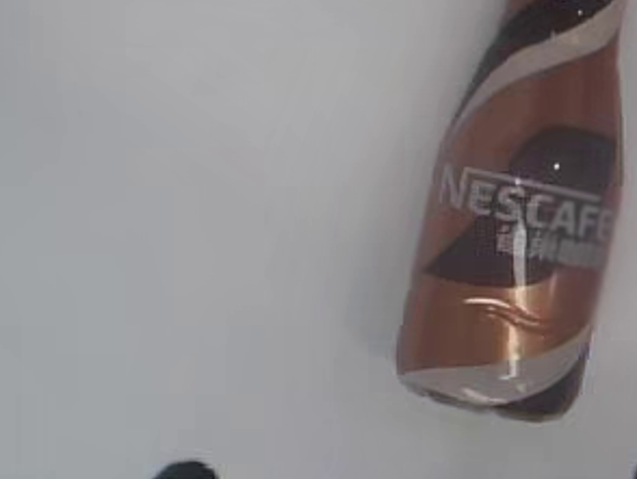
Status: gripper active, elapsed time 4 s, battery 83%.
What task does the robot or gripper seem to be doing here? Probably reaching for a bottle
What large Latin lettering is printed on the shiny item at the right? It has the word NESCAFE printed in pale letters.
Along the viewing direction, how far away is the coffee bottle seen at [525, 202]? 298 mm.
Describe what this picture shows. A brown, black and silver Nescafe bottle lies on a plain pale surface, with a small dark object peeking in at the bottom edge.
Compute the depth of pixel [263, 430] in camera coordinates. 364 mm.
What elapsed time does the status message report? The reported elapsed time is 4 s.
